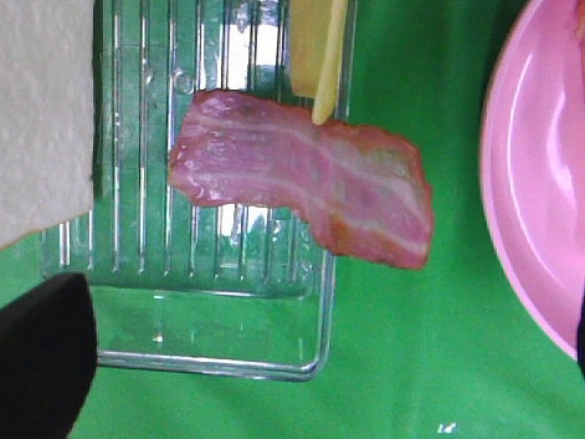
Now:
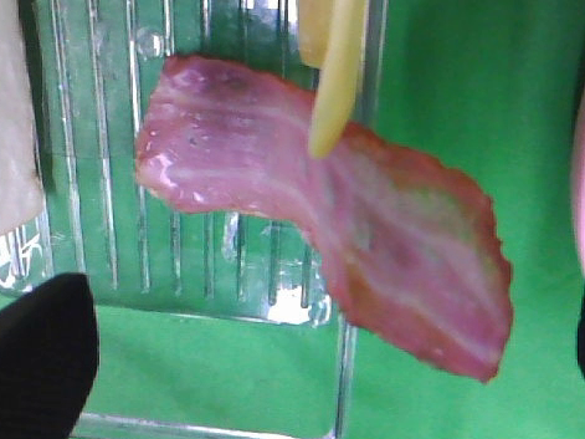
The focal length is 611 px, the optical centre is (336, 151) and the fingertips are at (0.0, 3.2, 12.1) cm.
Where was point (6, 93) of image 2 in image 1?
[80, 115]
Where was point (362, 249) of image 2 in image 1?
[339, 201]
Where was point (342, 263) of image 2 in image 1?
[326, 216]
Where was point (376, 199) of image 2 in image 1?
[349, 163]
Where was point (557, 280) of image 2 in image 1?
[477, 253]
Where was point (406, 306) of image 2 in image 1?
[370, 231]
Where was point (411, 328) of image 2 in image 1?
[373, 245]
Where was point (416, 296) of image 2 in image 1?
[376, 222]
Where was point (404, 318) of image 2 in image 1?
[368, 240]
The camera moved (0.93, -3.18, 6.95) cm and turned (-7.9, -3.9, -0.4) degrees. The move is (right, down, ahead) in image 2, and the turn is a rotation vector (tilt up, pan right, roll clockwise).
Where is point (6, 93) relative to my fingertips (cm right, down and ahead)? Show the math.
Same point in image 1: (80, 115)
Lens distortion: small
Corrected for the turn = (80, 115) rotated by (7.9, 3.9, 0.4) degrees = (124, 30)
Shift in x = 124 - 6 = 118 px
Pixels from centre = 124 - 336 = -212 px
Depth = (focal length · move right - pixels from centre · move ahead) / shift = (611 · 0.93 - (-212) · 6.95) / 118 = (568.23 - (-1473.4)) / 118 = 2041.63 / 118 = 17.3 cm
Right of the camera = (x - centre x) · depth / focal length = (6 - 336) · 17.3 / 611 = -9.3 cm
Down from the camera = (y - centre y) · depth / focal length = (93 - 151) · 17.3 / 611 = -1.6 cm
From the fingertips = (right, down, depth) - fingertips = (-9.3, -1.6, 17.3) - (0.0, 3.2, 12.1) = (-9.3, -4.8, 5.2) cm
Between the fingers? no
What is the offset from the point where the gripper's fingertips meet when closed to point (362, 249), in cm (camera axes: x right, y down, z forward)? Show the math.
Same point in image 1: (339, 201)
Lens distortion: small
Corrected for the turn = (339, 201) rotated by (7.9, 3.9, 0.4) degrees = (381, 117)
Shift in y = 117 - 249 = -132 px
Pixels from centre = 117 - 151 = -34 px
Depth = (focal length · move down - pixels from centre · move ahead) / shift = (611 · (-3.18) - (-34) · 6.95) / (-132) = (-1942.98 - (-236.3)) / (-132) = -1706.68 / (-132) = 12.9 cm
Right of the camera = (x - centre x) · depth / focal length = (362 - 336) · 12.9 / 611 = 0.5 cm
Down from the camera = (y - centre y) · depth / focal length = (249 - 151) · 12.9 / 611 = 2.1 cm
From the fingertips = (right, down, depth) - fingertips = (0.5, 2.1, 12.9) - (0.0, 3.2, 12.1) = (0.5, -1.1, 0.8) cm
Between the fingers? maybe
